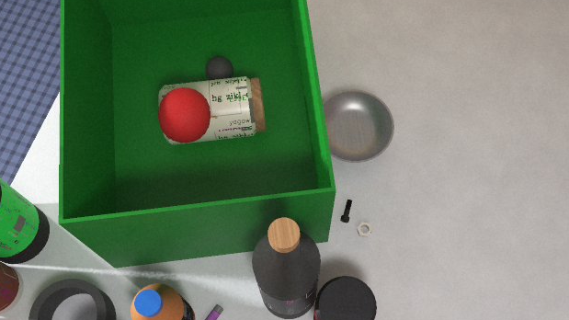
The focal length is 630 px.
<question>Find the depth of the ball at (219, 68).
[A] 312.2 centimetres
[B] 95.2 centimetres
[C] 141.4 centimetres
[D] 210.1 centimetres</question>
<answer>B</answer>
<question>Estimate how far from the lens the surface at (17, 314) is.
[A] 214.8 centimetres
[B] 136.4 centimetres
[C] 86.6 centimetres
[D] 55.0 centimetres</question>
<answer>C</answer>
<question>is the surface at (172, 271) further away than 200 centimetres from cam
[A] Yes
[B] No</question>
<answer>B</answer>
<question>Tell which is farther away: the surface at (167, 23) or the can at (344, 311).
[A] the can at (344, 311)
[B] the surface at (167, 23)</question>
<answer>B</answer>
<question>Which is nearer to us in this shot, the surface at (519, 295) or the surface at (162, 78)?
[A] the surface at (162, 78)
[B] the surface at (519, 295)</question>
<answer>B</answer>
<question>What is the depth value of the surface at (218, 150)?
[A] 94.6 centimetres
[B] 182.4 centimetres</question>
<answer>A</answer>
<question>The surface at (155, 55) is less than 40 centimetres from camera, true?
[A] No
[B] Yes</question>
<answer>A</answer>
